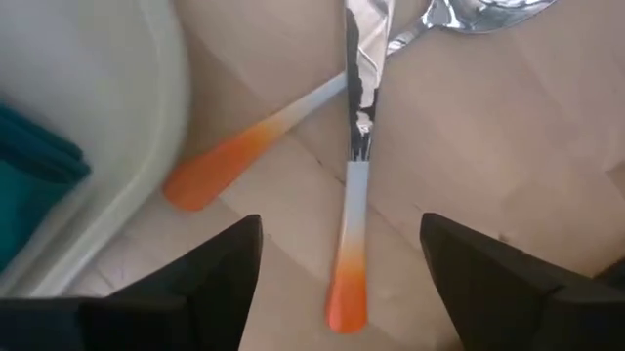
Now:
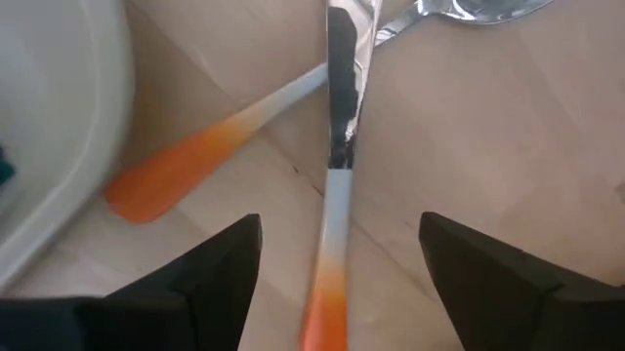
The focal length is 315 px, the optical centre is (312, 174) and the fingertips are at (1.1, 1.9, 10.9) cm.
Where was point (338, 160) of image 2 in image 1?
[355, 153]
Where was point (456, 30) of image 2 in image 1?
[457, 39]
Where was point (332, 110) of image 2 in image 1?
[351, 111]
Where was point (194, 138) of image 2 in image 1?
[234, 139]
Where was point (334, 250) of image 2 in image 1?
[354, 233]
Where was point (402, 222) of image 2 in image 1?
[413, 206]
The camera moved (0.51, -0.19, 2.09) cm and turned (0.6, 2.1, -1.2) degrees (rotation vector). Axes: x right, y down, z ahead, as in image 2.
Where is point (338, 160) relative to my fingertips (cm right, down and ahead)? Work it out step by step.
Match in image 1: (355, 153)
Lens distortion: small
Corrected for the turn = (355, 153) rotated by (-0.6, -2.1, 1.2) degrees = (344, 157)
Disparity in x = 344 − 338 = 6 px, too small to triangulate
Estimated depth ≈ 12.2 cm
Right of the camera = (x − centre x) × depth / focal length = (338 − 312) × 12.2 / 315 = 1.0 cm
Down from the camera = (y − centre y) × depth / focal length = (160 − 174) × 12.2 / 315 = -0.5 cm
From the fingertips = (right, down, depth) − fingertips = (1.0, -0.5, 12.2) − (1.1, 1.9, 10.9) = (-0.1, -2.4, 1.3) cm
Is that point where the fingertips would close? no
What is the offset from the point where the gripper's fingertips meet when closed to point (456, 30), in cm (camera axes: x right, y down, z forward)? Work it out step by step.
Match in image 1: (457, 39)
Lens distortion: small
Corrected for the turn = (457, 39) rotated by (-0.6, -2.1, 1.2) degrees = (445, 48)
Disparity in y = 48 − 30 = 18 px
Pixels from centre = 48 − 174 = -126 px
Depth = (focal length × move down − pixels from centre × move ahead) / disparity = (315 × (-0.19) − (-126) × 2.09) / 18 = (-59.85 − (-263.34)) / 18 = 203.49 / 18 = 11.3 cm
Right of the camera = (x − centre x) × depth / focal length = (456 − 312) × 11.3 / 315 = 5.2 cm
Down from the camera = (y − centre y) × depth / focal length = (30 − 174) × 11.3 / 315 = -5.2 cm
From the fingertips = (right, down, depth) − fingertips = (5.2, -5.2, 11.3) − (1.1, 1.9, 10.9) = (4.1, -7.1, 0.4) cm
Is that point where the fingertips would close? no
